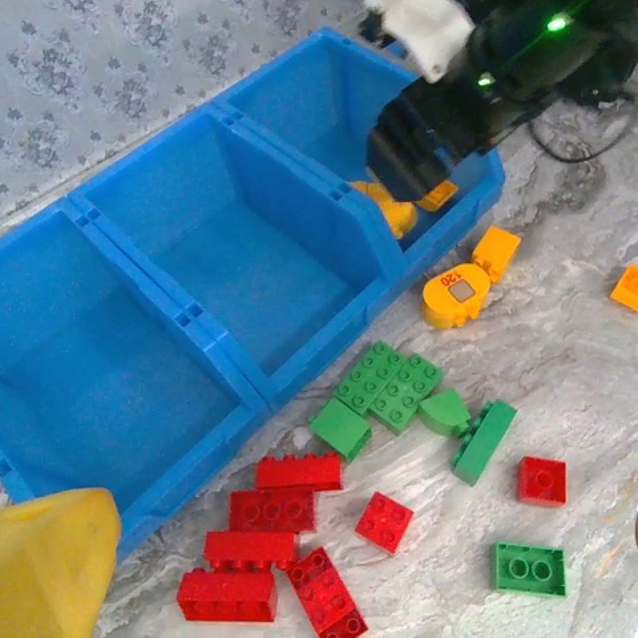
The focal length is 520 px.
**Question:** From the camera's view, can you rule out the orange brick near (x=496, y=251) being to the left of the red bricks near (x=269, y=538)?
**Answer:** yes

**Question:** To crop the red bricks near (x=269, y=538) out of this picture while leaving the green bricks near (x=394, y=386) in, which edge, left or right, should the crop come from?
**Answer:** left

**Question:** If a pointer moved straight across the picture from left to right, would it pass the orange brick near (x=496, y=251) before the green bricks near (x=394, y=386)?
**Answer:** no

